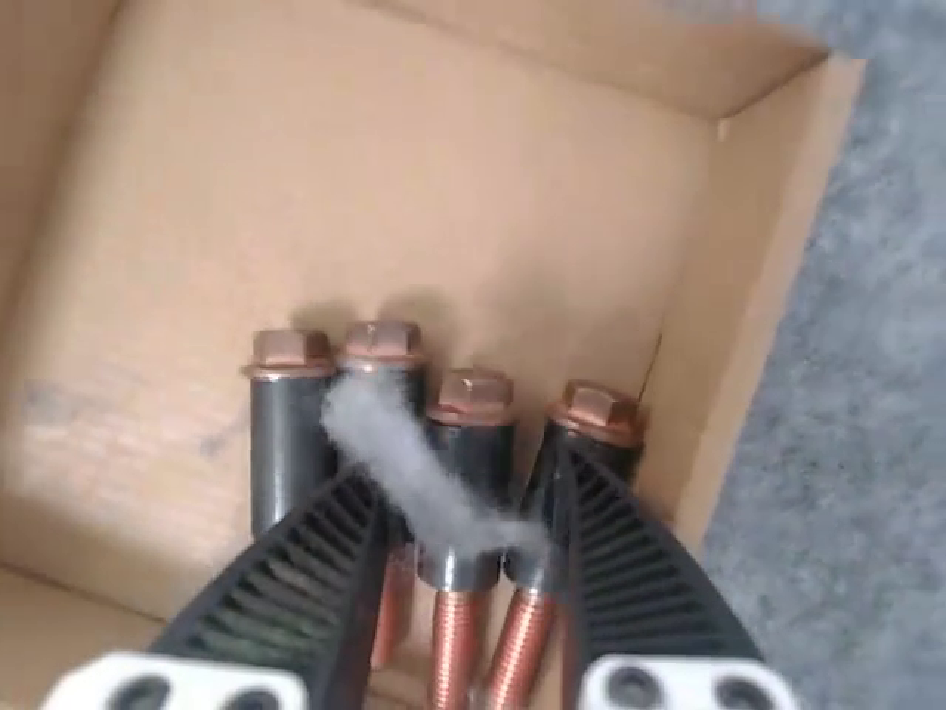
Query: Estimate the distance between the camera and the smooth copper-coloured bolt at (593, 410). No need to be exact. Tell me briefly.
Result: The smooth copper-coloured bolt at (593, 410) sits about 5 in away.
Query: Distance of the cardboard box from the lens? No need to be exact. Tell me briefly.
Result: 6 in or so.
Query: Depth of the copper bolt at (529, 617) from the viewer? No need to be exact. Tell me briefly.
Result: Around 6 in.
Query: Is the smooth copper-coloured bolt at (593, 410) more than 1 in in width? Yes or no?
Result: No.
